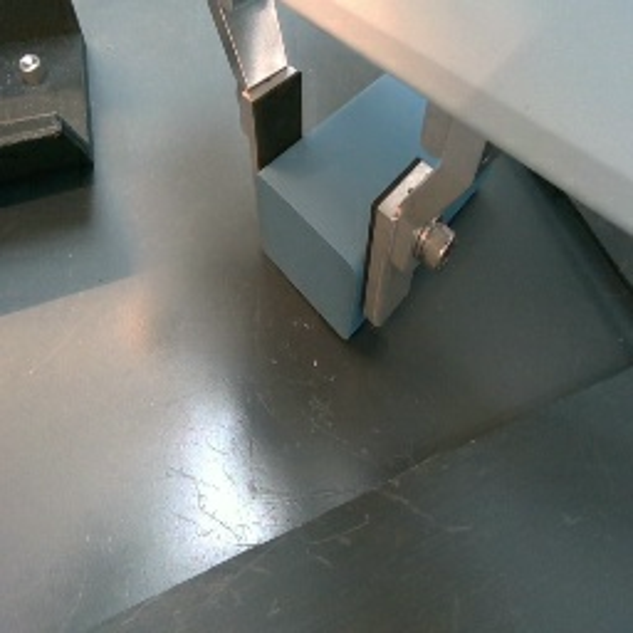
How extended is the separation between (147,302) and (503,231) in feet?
0.516

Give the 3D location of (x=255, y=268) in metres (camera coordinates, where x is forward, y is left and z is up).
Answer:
(0.161, 0.022, 0.015)

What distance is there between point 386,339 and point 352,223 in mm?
40

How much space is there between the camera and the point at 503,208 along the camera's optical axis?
7.18 inches

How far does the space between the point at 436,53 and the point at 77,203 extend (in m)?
0.159

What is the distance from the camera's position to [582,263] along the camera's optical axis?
0.172 meters

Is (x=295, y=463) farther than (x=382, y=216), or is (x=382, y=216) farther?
(x=295, y=463)

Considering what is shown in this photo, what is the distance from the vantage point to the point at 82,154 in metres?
0.166

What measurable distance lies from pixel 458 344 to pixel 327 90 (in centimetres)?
12.7

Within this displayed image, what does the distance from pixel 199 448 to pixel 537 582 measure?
0.326 ft

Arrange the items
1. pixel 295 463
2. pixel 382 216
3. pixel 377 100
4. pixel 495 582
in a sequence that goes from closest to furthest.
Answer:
pixel 495 582, pixel 382 216, pixel 295 463, pixel 377 100

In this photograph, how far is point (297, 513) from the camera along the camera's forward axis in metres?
0.124

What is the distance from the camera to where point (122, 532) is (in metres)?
0.119

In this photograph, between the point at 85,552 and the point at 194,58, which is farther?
the point at 194,58

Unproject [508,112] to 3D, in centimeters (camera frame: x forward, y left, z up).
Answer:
(6.6, -3.4, 2.6)

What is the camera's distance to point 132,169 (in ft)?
0.587

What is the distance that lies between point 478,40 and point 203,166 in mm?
142

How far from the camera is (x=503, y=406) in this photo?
0.142 meters

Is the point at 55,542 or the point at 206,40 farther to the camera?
the point at 206,40

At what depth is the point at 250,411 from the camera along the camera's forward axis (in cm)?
13.6

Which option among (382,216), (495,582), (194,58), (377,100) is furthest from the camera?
(194,58)

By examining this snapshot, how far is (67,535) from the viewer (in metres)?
0.117

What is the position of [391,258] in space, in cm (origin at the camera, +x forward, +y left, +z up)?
(11.6, -2.5, 1.3)
